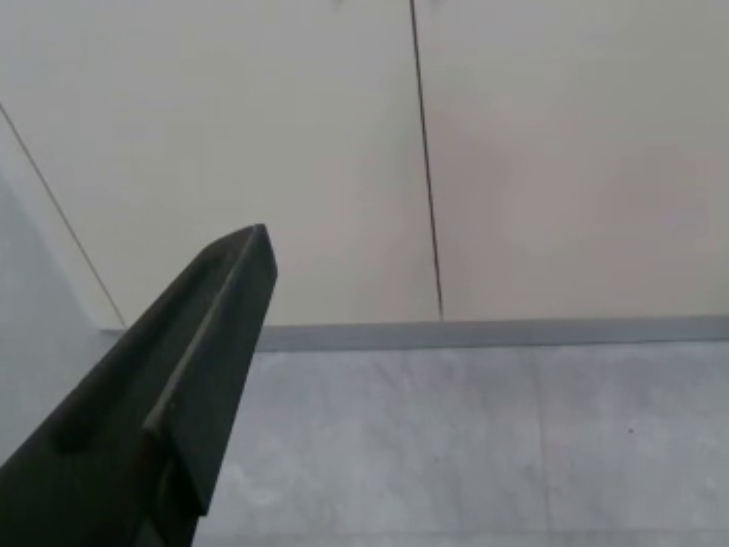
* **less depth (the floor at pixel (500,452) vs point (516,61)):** point (516,61)
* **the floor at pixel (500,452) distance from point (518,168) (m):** 0.372
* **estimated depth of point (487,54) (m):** 0.604
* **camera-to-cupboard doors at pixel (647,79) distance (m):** 0.599
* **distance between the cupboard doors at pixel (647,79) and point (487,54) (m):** 0.155
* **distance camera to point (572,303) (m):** 0.821
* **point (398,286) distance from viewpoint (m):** 0.830
